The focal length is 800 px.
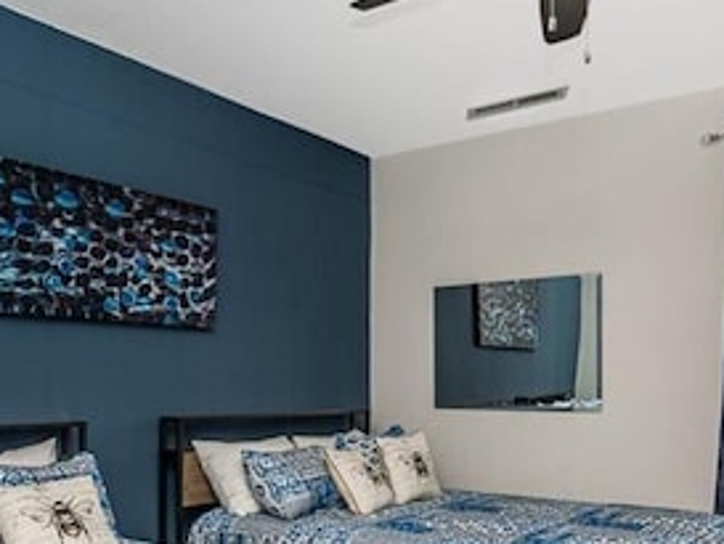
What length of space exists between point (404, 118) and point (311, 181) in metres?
0.67

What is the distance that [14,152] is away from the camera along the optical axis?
329 centimetres

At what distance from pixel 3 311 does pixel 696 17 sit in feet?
10.1

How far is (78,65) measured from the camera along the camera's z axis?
3.62m

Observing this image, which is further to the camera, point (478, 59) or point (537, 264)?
point (537, 264)

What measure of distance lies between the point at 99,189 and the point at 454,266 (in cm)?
235

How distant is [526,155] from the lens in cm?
492

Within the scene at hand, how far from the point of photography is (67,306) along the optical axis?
3.38m

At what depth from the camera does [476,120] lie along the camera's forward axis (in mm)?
4812

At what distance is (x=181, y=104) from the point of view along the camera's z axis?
13.5ft

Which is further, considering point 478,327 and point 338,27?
point 478,327

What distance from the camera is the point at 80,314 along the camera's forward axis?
135 inches

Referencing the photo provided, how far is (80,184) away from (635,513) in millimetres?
2986

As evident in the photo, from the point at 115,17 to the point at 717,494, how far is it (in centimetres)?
356

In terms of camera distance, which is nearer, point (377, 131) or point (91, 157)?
point (91, 157)

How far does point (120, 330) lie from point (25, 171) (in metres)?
0.83

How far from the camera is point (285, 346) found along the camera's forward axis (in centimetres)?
463

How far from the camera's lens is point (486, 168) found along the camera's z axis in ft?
16.6

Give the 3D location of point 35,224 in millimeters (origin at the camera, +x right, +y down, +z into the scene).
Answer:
(-1355, -188, 3291)

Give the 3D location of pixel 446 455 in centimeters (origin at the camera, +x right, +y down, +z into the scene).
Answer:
(53, 117, 500)

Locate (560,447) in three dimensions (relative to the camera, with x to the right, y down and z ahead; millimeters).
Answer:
(1138, 1021, 4582)
